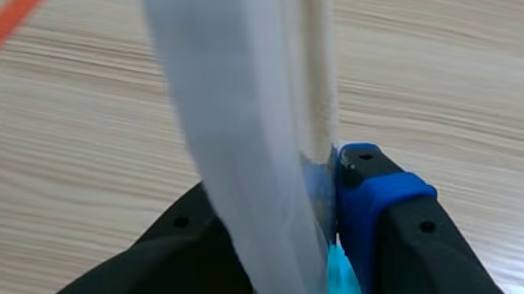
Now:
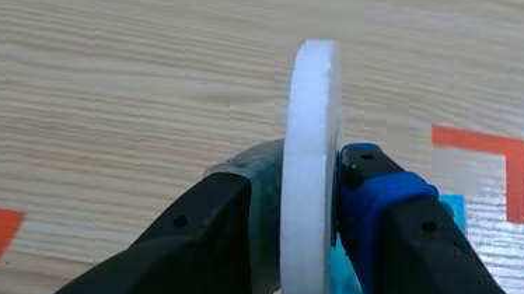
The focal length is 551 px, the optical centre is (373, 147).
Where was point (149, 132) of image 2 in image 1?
hidden
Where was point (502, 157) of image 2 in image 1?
out of view
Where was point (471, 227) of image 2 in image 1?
out of view
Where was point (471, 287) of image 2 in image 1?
on the gripper
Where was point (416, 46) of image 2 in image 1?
hidden
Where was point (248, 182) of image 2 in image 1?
on the gripper
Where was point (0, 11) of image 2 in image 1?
[33, 146]
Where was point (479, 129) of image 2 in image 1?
hidden
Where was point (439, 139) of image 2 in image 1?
hidden
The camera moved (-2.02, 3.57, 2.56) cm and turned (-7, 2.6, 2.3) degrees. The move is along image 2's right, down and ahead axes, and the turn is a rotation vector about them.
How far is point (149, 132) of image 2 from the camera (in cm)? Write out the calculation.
Same point in image 1: hidden, so can't triangulate
Estimated depth ≈ 22.7 cm
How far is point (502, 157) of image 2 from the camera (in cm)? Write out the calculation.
Same point in image 1: out of view, so can't triangulate
Estimated depth ≈ 24.0 cm
